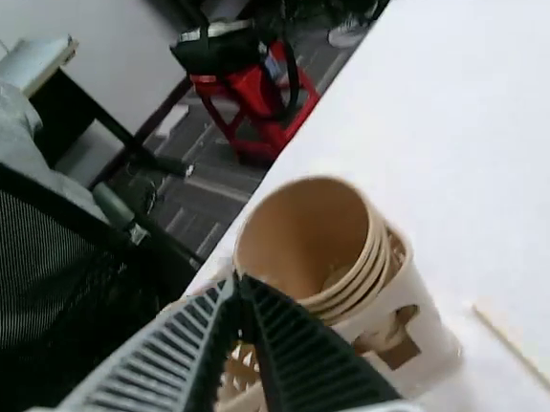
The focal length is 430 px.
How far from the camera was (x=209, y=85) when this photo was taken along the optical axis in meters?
1.47

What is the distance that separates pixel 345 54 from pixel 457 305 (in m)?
1.74

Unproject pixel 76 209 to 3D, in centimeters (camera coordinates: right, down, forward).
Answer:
(-30.2, 0.6, 65.0)

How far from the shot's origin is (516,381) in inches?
11.65

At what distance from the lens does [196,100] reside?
88.29 inches

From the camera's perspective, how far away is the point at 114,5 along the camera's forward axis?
1.96 m

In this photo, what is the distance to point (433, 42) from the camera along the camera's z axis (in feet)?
1.72

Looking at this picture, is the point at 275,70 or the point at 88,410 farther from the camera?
the point at 275,70

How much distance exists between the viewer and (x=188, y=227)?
169.2 centimetres

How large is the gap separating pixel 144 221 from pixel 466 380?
710mm

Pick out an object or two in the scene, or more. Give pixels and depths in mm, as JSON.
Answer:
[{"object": "basket", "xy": [416, 333], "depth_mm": 255}, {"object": "paper cups", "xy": [306, 237], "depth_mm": 263}]

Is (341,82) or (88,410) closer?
(88,410)

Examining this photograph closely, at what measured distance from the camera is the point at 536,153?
0.38 meters

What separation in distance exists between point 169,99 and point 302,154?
1.93 meters

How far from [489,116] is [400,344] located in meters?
0.27

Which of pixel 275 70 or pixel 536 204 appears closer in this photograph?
pixel 536 204

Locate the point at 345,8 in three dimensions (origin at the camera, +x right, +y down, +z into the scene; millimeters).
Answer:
(328, -918, 2018)

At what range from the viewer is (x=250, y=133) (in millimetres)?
1774
